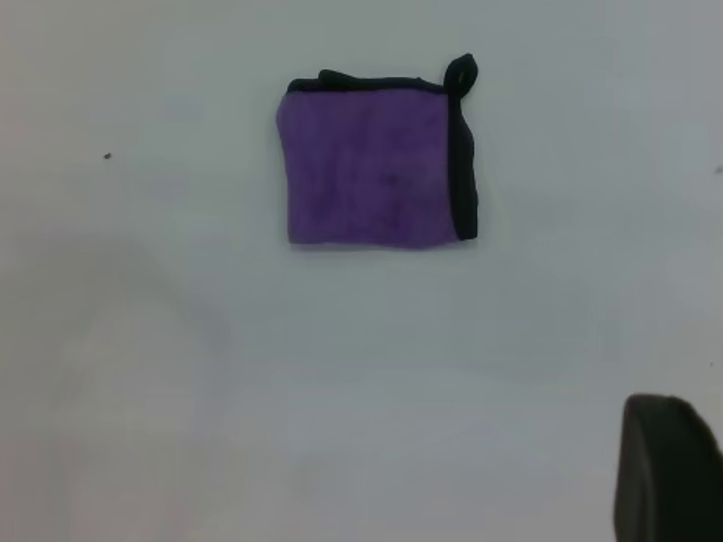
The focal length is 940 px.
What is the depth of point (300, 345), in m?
0.52
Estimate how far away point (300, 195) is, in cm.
56.0
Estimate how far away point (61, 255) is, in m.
0.54
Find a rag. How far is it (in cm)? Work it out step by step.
Location: (374, 164)
Edge pixels: (284, 168), (473, 149)
Span in the image = sqrt((473 - 284)^2 + (168 - 149)^2) = 190 px
Physical span: about 11.7 cm
Depth = focal length * physical span / span in the image = 940 * 11.7 / 190 = 57.9 cm
